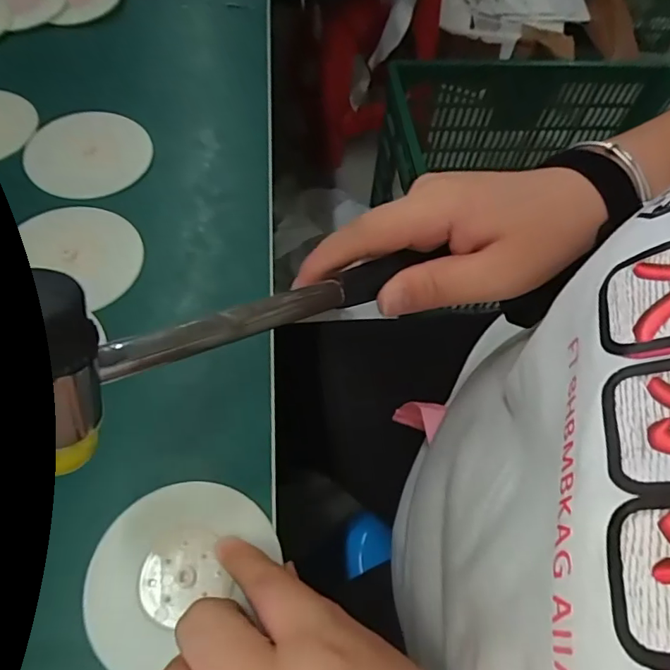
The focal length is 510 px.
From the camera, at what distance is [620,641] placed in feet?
0.397

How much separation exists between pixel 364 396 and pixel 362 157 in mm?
1069

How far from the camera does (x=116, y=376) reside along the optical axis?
168mm

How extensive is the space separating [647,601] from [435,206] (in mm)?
174

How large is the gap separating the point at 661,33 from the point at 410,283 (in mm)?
2182

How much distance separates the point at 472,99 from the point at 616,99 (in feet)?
1.105

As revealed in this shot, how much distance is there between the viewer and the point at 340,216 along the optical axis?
1.227 meters

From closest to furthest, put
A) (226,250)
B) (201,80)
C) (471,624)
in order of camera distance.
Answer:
1. (471,624)
2. (226,250)
3. (201,80)

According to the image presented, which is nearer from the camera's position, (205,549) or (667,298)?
(667,298)

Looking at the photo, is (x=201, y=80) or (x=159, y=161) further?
(x=201, y=80)

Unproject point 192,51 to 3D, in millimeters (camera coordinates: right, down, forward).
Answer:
(-129, -256, 461)

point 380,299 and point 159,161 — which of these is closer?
point 380,299

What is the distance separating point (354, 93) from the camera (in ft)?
4.127

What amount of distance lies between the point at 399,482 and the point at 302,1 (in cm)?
107.4

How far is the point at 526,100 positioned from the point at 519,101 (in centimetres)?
1.6

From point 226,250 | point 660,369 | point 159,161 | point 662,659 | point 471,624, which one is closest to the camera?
point 662,659

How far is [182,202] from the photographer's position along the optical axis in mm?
362

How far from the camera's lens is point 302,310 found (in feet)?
0.702

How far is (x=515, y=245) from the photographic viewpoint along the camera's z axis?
0.234 m

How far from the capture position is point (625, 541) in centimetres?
13.2

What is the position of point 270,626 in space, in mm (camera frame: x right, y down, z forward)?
(-24, 107, 188)

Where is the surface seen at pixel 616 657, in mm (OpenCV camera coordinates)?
(67, 76, 120)

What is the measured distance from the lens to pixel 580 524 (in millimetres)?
146
